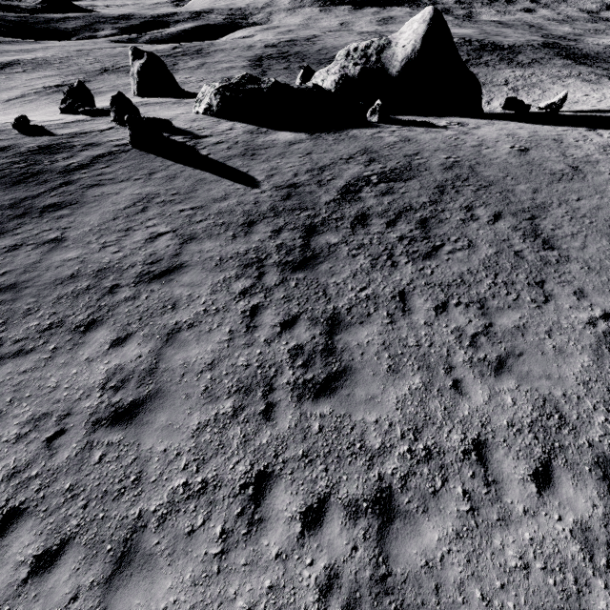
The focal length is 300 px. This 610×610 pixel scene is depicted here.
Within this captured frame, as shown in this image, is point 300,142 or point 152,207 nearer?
point 152,207

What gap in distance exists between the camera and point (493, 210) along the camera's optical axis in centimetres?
1164

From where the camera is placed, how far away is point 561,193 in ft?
41.3

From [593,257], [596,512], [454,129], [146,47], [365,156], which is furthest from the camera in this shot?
[146,47]

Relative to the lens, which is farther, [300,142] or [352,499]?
[300,142]

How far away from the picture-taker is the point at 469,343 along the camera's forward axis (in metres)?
7.45

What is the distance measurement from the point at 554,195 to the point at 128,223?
650 inches

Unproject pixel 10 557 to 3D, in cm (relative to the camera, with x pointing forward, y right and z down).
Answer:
(468, -452, 387)

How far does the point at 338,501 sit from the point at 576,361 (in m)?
6.36

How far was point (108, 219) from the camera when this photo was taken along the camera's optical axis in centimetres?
1078

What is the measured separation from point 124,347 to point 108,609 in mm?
4715

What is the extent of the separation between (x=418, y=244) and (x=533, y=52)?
83711mm

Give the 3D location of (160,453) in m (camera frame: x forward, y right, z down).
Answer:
(5.72, -2.71, 2.78)

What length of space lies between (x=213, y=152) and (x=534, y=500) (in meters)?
16.7

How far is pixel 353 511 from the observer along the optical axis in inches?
200

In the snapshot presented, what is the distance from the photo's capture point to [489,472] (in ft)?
18.0

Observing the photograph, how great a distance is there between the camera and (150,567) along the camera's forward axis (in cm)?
461

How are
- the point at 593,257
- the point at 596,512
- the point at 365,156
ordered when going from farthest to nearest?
the point at 365,156 > the point at 593,257 > the point at 596,512

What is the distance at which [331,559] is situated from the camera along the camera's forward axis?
4.66 m

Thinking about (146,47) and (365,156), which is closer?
(365,156)

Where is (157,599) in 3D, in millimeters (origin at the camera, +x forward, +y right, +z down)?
(4371, -2110, 4214)

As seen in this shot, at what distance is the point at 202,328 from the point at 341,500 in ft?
16.2

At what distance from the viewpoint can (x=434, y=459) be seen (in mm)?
5637
